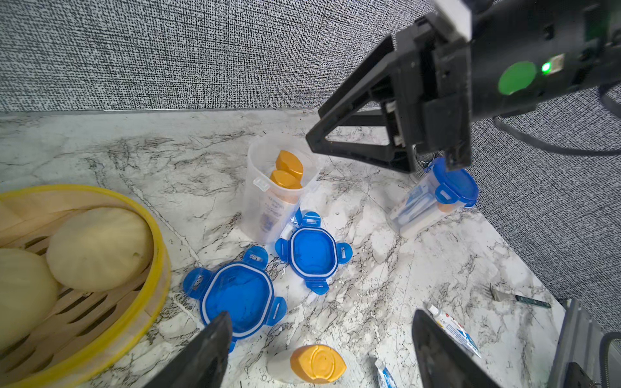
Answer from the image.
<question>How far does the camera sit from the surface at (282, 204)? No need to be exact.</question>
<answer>Approx. 23 cm</answer>
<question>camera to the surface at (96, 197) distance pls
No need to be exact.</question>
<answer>Approx. 22 cm</answer>
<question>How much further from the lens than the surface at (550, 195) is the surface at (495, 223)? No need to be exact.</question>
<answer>Approx. 10 cm</answer>
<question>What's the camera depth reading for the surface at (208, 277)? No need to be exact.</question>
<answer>Approx. 26 cm</answer>
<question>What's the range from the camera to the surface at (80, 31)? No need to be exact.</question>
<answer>Approx. 29 cm</answer>
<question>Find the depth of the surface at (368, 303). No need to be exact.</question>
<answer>Approx. 33 cm</answer>
